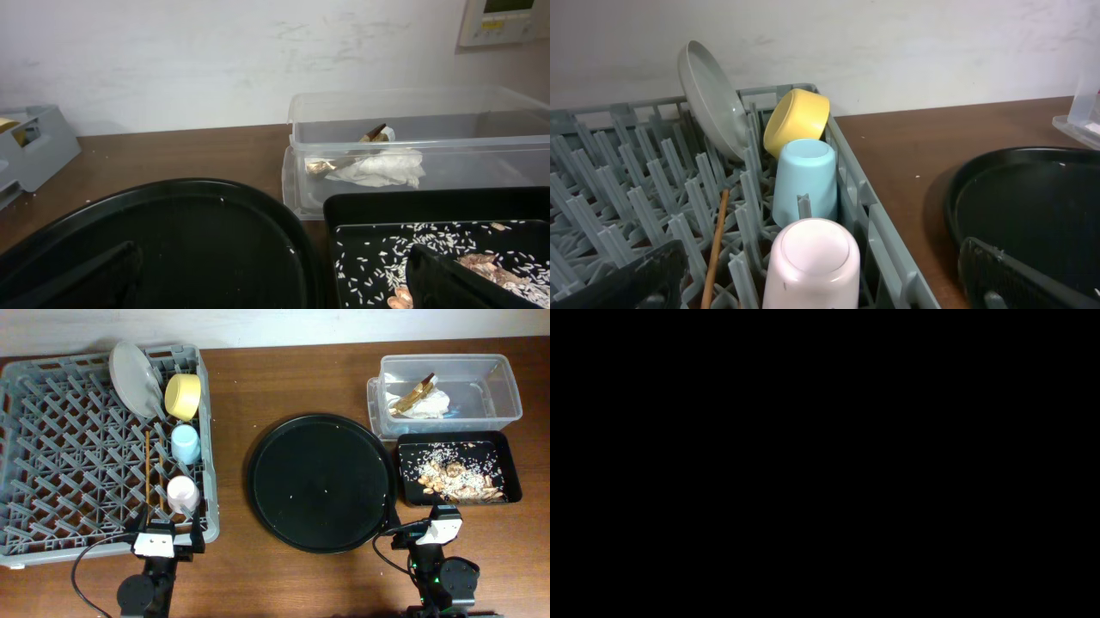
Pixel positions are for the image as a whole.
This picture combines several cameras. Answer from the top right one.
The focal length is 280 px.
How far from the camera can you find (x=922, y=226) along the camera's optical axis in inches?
13.06

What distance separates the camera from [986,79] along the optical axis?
622 mm

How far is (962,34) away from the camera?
22.37 inches

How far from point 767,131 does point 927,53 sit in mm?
387

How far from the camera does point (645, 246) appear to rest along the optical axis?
0.318 metres

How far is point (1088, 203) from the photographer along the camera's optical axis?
1.127 feet

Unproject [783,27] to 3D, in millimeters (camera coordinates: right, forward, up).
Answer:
(-80, 530, 245)

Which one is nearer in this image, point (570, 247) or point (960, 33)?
point (570, 247)

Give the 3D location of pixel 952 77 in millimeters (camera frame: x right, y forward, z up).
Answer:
(278, 612, 171)

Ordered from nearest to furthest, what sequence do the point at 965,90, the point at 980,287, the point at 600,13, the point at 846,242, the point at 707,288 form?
the point at 980,287 → the point at 846,242 → the point at 707,288 → the point at 600,13 → the point at 965,90

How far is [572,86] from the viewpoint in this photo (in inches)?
21.49

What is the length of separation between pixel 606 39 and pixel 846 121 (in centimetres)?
48.1

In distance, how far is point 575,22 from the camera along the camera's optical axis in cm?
49.5

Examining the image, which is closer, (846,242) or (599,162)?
(846,242)

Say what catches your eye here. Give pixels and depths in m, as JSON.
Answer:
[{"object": "pink cup", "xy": [811, 263], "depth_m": 0.169}]

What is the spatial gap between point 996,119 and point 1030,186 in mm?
243

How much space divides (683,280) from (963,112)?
0.641 m

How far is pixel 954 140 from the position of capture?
0.511m
